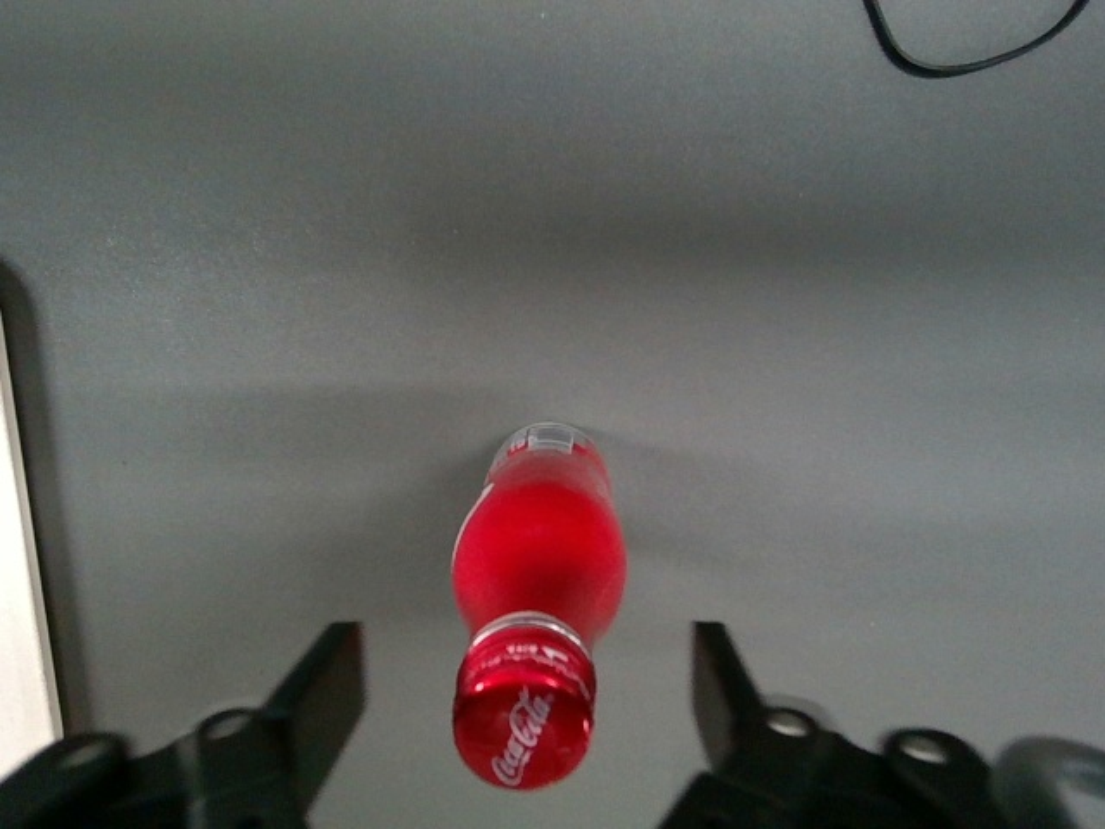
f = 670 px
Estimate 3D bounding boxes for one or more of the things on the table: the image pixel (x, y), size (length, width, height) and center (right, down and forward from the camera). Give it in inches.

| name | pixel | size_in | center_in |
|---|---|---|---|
| red coca-cola bottle | [539, 565] | [1.6, 1.5, 7.3] | [-0.1, 1.3, 8.2] |

